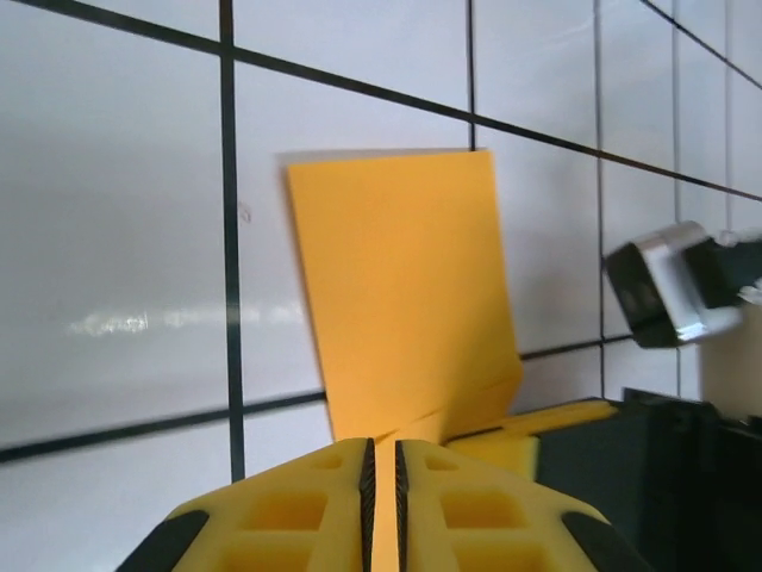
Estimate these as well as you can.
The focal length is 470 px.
What's the distance between the gripper's fingertips and the paper located at (405, 286)?
A. 35 cm B. 8 cm C. 17 cm
B
